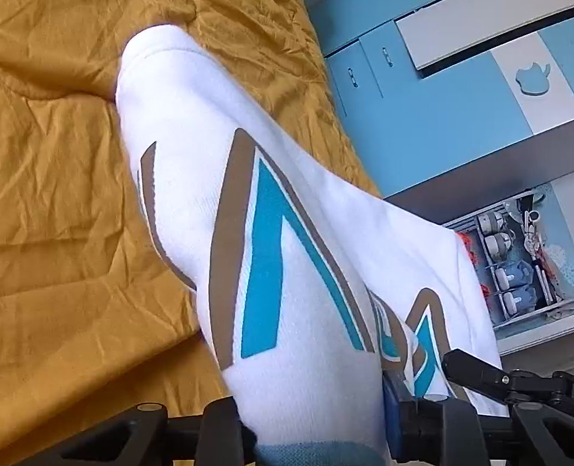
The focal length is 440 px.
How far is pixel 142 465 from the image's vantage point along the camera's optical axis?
71 millimetres

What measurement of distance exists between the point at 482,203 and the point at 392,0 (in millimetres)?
1072

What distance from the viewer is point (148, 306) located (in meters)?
0.21

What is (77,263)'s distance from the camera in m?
0.20

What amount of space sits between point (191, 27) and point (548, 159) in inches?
63.79

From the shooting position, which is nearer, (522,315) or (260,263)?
(260,263)

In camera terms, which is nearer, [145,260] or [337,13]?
[145,260]

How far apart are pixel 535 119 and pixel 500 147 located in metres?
0.17

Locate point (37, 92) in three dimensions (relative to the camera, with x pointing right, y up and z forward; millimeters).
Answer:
(-151, 86, 221)

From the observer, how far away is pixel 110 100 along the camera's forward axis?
10.85 inches

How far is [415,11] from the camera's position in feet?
5.81

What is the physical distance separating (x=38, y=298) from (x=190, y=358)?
0.279 feet

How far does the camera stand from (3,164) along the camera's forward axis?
0.613ft

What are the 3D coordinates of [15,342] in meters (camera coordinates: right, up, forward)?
(-0.113, -0.040, 0.150)

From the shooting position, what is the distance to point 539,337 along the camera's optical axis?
163.2cm

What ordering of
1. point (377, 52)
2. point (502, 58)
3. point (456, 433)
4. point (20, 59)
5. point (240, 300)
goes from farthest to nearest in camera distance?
point (377, 52) > point (502, 58) > point (20, 59) > point (240, 300) > point (456, 433)

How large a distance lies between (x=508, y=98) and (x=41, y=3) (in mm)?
1578

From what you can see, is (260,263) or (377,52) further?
(377,52)

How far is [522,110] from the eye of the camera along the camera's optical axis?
1393mm

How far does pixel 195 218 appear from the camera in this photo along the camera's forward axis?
122 mm

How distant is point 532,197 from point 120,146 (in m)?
1.84

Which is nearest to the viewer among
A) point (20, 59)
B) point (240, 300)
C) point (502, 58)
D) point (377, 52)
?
point (240, 300)

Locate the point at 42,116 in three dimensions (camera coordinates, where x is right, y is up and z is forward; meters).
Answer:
(-0.143, 0.070, 0.220)
